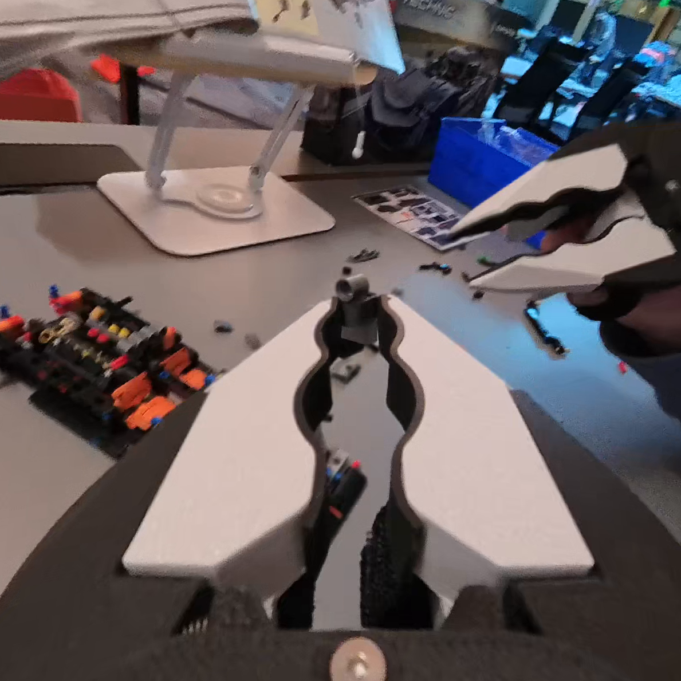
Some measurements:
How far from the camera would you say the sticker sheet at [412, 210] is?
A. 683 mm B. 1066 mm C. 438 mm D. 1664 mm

A. 683 mm

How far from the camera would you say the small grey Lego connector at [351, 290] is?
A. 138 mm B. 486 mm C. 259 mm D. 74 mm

A. 138 mm

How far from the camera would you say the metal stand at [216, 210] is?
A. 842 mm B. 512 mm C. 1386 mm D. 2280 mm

B. 512 mm

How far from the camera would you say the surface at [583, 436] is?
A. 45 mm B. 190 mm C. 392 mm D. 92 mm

C. 392 mm

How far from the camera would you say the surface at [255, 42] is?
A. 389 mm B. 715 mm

A. 389 mm

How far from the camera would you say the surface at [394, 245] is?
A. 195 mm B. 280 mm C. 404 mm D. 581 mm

D. 581 mm

